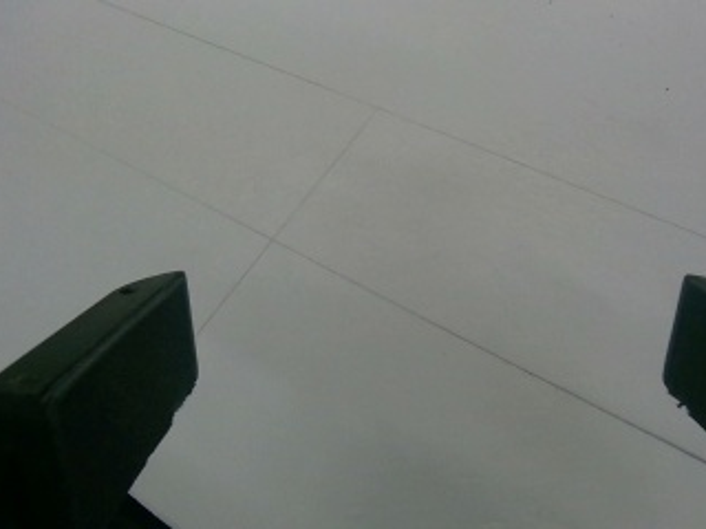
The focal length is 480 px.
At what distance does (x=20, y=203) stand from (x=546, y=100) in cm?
26.8

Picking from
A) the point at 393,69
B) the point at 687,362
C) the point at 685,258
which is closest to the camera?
the point at 687,362

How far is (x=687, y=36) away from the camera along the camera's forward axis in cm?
25.8

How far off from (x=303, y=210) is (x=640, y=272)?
15.0cm

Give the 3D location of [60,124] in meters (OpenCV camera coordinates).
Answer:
(-0.157, -0.076, 0.267)

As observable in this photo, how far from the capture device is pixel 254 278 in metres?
0.211

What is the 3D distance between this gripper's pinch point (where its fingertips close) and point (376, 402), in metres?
0.083

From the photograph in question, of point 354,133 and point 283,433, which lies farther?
point 354,133

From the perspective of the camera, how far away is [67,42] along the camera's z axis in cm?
30.1

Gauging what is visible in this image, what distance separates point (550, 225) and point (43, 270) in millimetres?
228

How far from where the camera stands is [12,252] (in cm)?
22.9

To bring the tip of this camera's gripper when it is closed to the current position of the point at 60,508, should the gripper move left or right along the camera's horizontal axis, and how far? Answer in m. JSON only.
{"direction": "left", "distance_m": 0.051}

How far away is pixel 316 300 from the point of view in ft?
0.665

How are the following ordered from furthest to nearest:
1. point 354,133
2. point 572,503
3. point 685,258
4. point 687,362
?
point 354,133
point 685,258
point 572,503
point 687,362

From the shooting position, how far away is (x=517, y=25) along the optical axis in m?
0.275

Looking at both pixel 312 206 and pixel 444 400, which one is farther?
pixel 312 206

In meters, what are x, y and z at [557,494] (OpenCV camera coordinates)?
(0.070, 0.079, 0.159)

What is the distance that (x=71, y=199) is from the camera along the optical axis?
241 millimetres

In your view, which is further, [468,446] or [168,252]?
[168,252]

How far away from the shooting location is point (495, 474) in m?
0.164

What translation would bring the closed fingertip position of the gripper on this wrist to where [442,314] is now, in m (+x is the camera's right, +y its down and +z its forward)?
(0.021, 0.014, 0.083)

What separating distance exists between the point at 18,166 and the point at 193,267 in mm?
119

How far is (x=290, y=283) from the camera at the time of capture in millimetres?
208

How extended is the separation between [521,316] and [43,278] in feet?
0.684

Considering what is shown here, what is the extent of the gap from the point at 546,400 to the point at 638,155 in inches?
5.18

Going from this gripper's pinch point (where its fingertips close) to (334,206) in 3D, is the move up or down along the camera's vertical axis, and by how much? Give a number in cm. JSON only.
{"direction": "up", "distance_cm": 3.4}

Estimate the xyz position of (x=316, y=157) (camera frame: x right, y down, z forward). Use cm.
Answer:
(-1.8, -5.3, 24.0)
